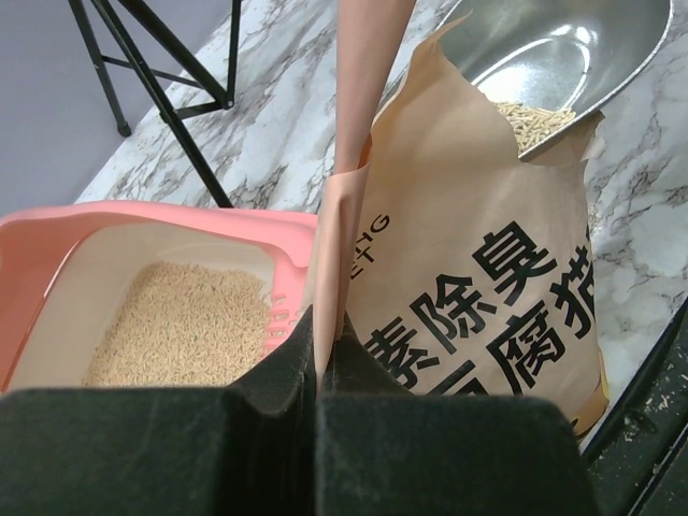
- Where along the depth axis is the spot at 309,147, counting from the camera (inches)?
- about 18.7 in
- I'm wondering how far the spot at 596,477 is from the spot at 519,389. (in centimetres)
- about 17.5 cm
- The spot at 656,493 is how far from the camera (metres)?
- about 0.244 m
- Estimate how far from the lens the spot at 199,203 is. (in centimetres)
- about 51.7 cm
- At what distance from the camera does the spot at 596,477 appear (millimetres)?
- about 268 mm
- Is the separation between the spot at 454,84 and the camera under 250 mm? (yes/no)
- yes
